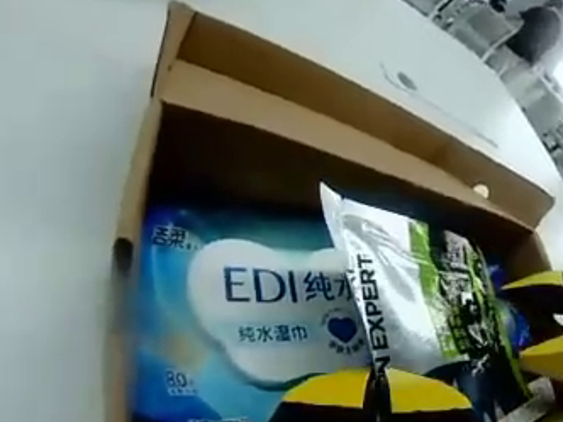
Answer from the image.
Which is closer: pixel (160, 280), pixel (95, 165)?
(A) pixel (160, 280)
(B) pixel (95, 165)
(A) pixel (160, 280)
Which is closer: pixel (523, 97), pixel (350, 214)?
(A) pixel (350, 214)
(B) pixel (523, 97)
(A) pixel (350, 214)
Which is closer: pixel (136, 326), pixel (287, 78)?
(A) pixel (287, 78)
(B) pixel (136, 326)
(B) pixel (136, 326)
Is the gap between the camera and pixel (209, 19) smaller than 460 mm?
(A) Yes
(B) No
(A) Yes
